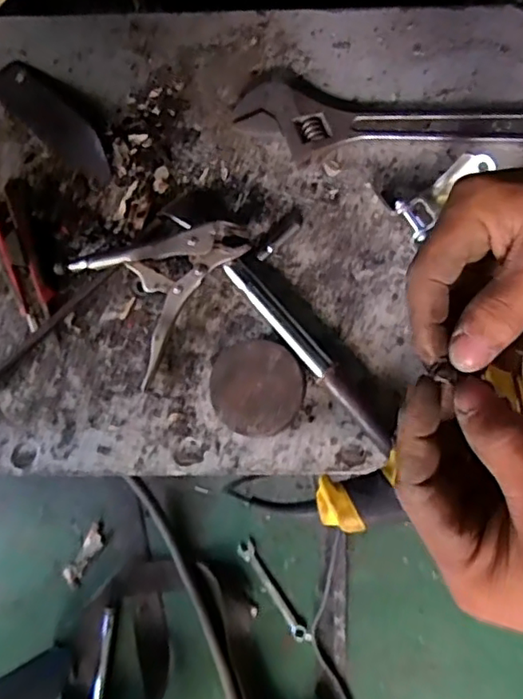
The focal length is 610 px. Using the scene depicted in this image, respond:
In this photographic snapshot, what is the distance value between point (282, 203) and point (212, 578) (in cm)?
70.0

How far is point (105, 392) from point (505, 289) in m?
0.447

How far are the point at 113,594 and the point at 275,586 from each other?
257 mm

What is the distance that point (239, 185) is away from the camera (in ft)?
2.041

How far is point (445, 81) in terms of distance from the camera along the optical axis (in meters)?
0.588

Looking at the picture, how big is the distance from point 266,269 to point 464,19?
0.357 meters

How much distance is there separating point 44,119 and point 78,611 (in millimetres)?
795

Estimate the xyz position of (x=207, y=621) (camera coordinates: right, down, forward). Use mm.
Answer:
(-70, 408, 1077)

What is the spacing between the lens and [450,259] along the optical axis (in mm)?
257

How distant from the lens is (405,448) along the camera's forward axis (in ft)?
0.858

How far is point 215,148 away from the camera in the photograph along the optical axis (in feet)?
2.068

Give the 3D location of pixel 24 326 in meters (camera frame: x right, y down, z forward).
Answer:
(-0.223, -0.032, 0.645)

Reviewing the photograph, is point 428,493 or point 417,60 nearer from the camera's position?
point 428,493

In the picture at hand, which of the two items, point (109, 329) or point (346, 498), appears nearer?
point (346, 498)

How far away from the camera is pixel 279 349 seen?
22.09 inches

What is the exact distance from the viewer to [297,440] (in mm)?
570

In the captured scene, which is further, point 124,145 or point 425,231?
point 124,145

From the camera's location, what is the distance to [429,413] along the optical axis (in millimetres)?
262

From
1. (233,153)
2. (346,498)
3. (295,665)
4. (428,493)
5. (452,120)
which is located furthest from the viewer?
(295,665)

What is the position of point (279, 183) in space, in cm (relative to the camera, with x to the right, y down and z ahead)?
(2.0, -17.5, 61.2)

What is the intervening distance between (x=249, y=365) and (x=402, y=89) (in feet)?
1.082

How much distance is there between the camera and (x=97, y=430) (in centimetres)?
61.5

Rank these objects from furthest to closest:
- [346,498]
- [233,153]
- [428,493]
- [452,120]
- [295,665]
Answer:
[295,665], [233,153], [452,120], [346,498], [428,493]
